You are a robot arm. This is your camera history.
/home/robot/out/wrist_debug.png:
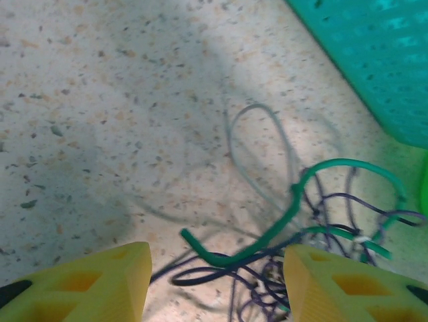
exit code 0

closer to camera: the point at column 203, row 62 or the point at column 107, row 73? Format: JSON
{"answer": "point at column 107, row 73"}

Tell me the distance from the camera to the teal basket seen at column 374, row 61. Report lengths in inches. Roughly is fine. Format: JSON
{"answer_in": 5}

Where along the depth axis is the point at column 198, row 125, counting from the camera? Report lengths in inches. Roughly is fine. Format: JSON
{"answer_in": 5}

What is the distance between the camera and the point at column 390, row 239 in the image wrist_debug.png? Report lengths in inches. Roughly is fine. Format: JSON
{"answer_in": 8}

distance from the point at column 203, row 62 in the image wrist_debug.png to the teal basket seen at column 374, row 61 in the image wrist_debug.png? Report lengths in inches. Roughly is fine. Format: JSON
{"answer_in": 4}

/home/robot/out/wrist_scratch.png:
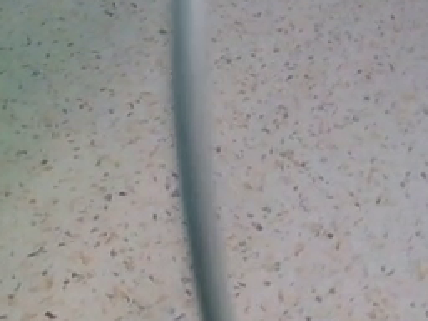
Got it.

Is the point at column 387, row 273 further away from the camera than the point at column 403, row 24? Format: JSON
{"answer": false}

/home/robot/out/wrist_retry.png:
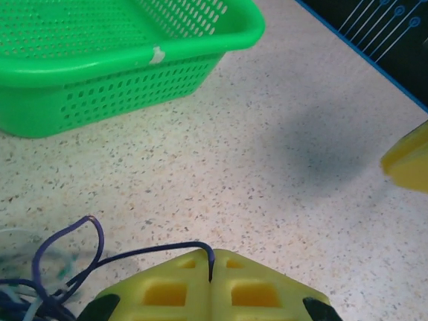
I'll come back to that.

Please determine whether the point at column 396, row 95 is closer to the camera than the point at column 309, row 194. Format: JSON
{"answer": false}

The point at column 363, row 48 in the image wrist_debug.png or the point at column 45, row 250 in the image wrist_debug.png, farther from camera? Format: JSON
{"answer": "point at column 363, row 48 in the image wrist_debug.png"}

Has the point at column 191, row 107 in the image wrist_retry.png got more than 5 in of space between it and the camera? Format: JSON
{"answer": true}

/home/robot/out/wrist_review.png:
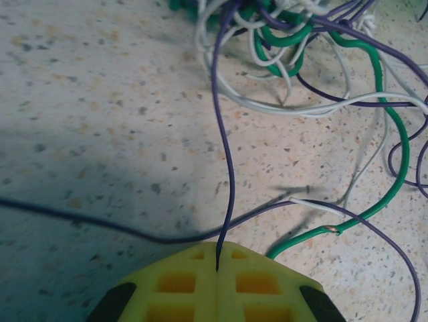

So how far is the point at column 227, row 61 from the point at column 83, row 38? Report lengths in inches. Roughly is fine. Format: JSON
{"answer_in": 2}

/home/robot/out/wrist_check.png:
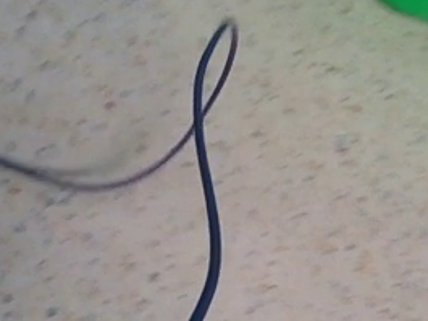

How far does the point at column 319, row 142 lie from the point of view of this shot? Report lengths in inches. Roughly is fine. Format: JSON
{"answer_in": 10}

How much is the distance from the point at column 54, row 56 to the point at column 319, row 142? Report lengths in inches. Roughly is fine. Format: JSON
{"answer_in": 4}

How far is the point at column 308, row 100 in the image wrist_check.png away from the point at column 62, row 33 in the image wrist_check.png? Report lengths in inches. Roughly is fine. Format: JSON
{"answer_in": 4}

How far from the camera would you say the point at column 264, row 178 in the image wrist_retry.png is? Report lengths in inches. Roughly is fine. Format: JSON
{"answer_in": 11}

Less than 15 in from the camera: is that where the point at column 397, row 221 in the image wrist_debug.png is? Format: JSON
{"answer": true}

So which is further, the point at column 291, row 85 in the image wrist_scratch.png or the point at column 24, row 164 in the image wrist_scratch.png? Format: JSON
{"answer": "point at column 291, row 85 in the image wrist_scratch.png"}

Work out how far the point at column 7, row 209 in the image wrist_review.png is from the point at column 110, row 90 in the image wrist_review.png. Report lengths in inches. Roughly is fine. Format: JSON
{"answer_in": 2}

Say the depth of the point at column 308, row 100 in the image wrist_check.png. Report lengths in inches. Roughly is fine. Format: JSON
{"answer_in": 10}

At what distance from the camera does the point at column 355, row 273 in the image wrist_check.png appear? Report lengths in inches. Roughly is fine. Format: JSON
{"answer_in": 9}

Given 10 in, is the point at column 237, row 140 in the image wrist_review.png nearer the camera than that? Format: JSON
{"answer": true}

